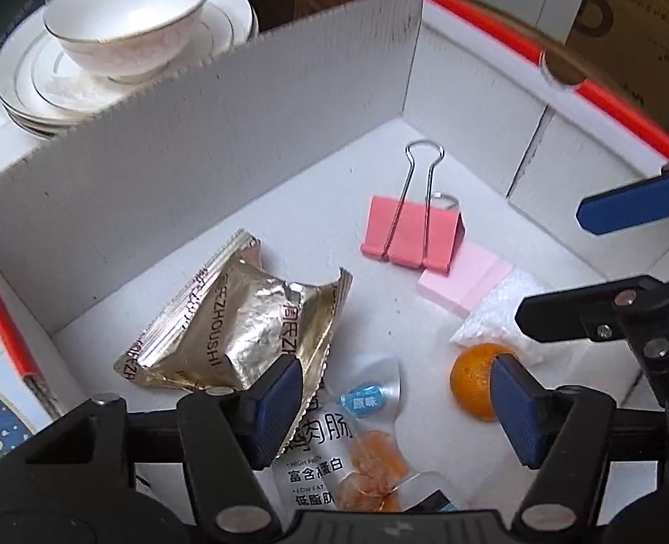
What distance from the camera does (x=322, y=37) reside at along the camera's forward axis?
25.3 centimetres

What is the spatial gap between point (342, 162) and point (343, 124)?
0.025 m

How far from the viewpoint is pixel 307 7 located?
1.538 feet

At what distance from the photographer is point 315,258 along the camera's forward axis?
291mm

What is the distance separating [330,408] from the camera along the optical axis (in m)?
0.227

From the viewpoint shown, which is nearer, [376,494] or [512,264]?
[376,494]

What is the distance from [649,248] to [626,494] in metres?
0.137

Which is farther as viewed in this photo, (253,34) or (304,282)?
(253,34)

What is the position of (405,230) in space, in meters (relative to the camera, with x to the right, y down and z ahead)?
(0.038, -0.022, 0.277)

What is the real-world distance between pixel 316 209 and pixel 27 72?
241 millimetres

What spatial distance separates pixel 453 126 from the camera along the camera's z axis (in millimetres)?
325

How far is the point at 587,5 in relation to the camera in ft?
4.348

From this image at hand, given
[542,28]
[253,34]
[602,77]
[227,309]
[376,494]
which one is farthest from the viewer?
[542,28]

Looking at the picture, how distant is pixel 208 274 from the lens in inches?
9.81

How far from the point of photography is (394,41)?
29.4 cm

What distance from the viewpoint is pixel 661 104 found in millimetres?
1353

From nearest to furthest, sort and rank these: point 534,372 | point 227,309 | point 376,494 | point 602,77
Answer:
point 376,494
point 227,309
point 534,372
point 602,77

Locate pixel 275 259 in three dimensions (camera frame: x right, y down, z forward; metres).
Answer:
(-0.033, -0.007, 0.288)

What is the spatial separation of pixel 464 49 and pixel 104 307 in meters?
0.251

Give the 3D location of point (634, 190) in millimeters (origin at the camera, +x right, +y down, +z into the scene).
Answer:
(120, -32, 183)

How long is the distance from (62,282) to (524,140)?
0.266 m

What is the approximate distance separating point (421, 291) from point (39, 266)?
0.640ft

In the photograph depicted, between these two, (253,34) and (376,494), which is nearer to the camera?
(376,494)
